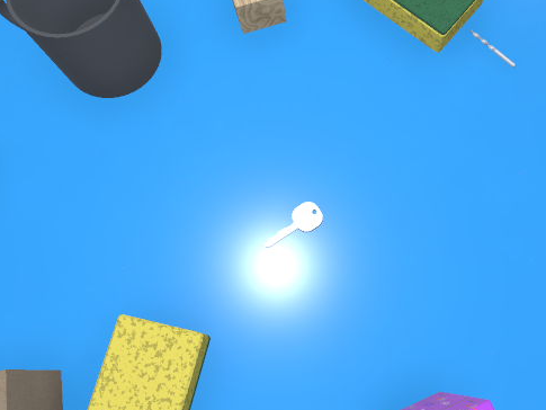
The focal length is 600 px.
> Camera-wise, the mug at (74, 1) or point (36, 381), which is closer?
That would be point (36, 381).
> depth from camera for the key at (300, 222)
It's about 51.6 cm away.
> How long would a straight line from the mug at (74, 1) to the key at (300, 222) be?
About 28.5 cm, straight-line.
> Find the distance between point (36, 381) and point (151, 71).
My estimate is 27.7 cm.
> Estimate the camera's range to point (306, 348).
49.1 cm.
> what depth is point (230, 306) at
Approximately 50.7 cm.
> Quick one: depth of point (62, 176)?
Somewhere near 55.4 cm.
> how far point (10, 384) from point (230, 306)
Close to 16.3 cm.
